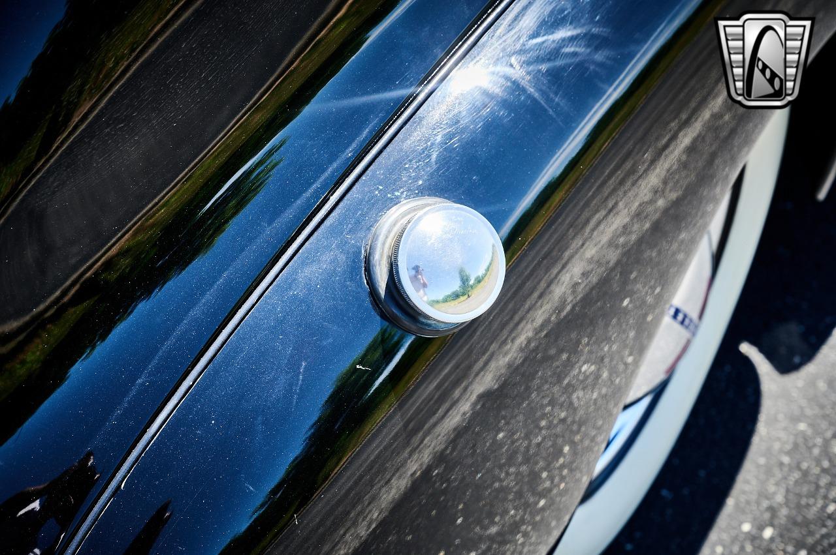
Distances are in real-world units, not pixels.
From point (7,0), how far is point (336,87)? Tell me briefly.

Approximately 25.0 cm.

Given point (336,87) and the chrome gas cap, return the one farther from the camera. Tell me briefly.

Point (336,87) sits farther back.

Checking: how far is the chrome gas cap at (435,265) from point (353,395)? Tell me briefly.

Around 10.2 cm.

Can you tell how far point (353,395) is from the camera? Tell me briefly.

47.1 cm or so.

